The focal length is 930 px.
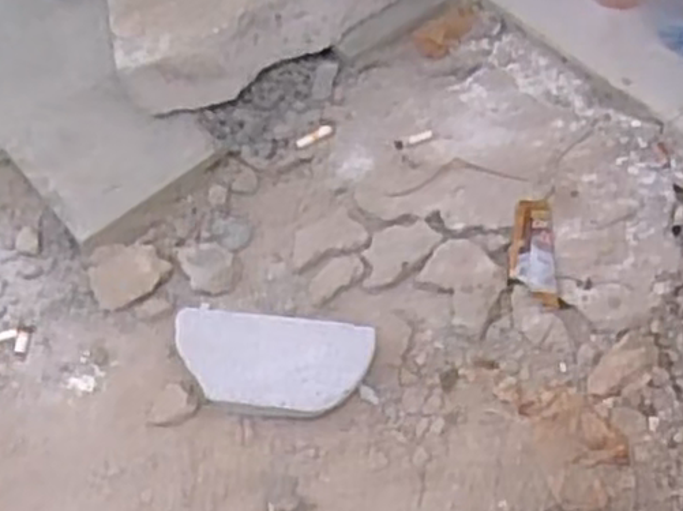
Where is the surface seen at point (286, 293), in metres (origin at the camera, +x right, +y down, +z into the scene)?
(-0.045, 0.032, 0.781)

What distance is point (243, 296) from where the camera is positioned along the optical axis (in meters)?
0.79

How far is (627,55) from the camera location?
82.6 cm

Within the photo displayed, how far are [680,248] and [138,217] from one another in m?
0.46

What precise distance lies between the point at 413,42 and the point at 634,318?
1.166 feet

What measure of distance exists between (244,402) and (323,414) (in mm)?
60

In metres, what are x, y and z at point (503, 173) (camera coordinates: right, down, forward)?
(0.142, -0.072, 0.807)

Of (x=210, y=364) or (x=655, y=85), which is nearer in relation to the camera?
(x=210, y=364)

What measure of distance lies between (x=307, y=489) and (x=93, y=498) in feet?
0.54

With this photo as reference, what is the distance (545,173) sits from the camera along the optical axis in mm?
797

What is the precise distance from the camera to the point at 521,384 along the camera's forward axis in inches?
27.39

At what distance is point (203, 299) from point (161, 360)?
0.06 meters

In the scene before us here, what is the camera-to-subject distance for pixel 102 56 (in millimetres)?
898

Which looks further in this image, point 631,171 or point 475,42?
point 475,42

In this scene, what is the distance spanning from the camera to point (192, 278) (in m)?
0.79

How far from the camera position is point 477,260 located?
2.486 ft

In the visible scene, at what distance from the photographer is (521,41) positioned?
87.9cm

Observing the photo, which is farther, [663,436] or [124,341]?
[124,341]

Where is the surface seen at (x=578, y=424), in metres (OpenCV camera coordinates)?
(0.172, 0.123, 0.666)

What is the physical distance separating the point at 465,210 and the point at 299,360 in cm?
19.5

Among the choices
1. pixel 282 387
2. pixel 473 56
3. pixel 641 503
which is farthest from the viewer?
pixel 473 56

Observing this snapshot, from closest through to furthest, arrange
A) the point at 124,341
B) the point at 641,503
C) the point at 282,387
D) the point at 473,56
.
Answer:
the point at 641,503, the point at 282,387, the point at 124,341, the point at 473,56

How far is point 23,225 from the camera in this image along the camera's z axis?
0.87 metres
